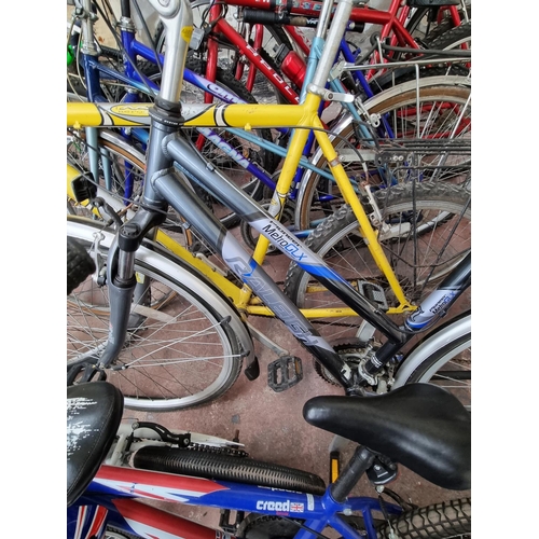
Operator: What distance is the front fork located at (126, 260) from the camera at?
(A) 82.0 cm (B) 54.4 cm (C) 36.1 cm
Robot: A
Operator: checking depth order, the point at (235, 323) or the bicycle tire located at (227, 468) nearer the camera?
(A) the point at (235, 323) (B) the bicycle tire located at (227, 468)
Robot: B
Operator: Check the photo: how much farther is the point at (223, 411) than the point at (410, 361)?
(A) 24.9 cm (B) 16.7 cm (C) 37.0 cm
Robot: A
